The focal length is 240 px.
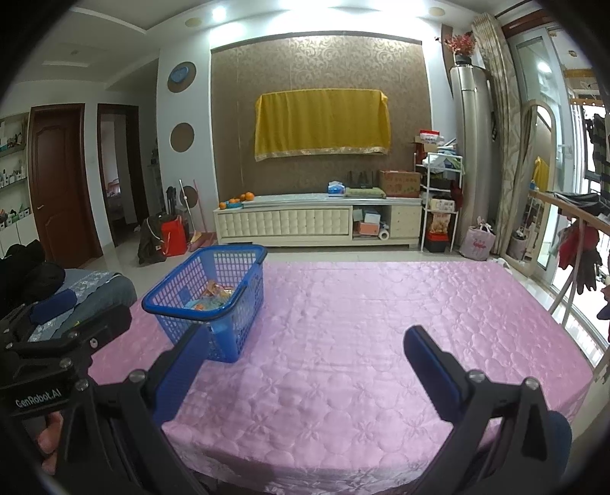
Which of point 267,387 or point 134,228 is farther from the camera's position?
point 134,228

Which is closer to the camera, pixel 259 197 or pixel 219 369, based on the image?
pixel 219 369

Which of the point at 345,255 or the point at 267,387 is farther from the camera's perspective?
the point at 345,255

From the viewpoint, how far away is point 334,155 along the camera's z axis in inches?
73.32

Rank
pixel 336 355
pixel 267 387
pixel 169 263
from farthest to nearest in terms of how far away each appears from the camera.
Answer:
pixel 169 263 → pixel 336 355 → pixel 267 387

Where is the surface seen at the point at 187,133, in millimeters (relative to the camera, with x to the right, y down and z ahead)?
(-1141, -1200, 1800)

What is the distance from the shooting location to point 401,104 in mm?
1595

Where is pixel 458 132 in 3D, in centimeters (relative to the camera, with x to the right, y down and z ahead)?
(128.2, -106.7, 144.7)

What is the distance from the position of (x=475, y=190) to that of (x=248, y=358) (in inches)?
77.66

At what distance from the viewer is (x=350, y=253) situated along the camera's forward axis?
5.823 ft

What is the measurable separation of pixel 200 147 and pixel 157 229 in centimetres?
85.6

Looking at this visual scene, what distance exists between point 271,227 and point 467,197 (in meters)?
1.63

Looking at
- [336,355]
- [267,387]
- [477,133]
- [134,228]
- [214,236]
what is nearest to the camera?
[267,387]

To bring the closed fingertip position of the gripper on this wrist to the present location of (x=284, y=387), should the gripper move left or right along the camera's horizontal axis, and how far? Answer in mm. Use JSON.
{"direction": "left", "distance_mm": 33}

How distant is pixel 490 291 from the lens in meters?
0.48

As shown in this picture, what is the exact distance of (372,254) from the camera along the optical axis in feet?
5.66

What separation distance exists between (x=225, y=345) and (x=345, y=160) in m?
1.88

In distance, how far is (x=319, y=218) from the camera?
176.3 cm

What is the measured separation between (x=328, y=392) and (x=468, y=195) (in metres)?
1.90

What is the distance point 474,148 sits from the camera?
1.35 m

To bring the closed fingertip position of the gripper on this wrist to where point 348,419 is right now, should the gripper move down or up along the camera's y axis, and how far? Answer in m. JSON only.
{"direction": "down", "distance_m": 0.179}

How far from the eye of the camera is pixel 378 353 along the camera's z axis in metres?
0.36

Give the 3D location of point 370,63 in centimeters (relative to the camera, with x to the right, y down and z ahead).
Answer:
(56.1, -171.3, 145.9)

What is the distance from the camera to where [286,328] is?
1.440 ft

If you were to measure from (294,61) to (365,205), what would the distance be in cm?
145.0

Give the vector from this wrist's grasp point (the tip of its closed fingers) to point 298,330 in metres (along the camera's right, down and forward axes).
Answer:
(-0.016, 0.101, 0.304)

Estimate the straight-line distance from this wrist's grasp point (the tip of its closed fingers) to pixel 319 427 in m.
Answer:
0.22
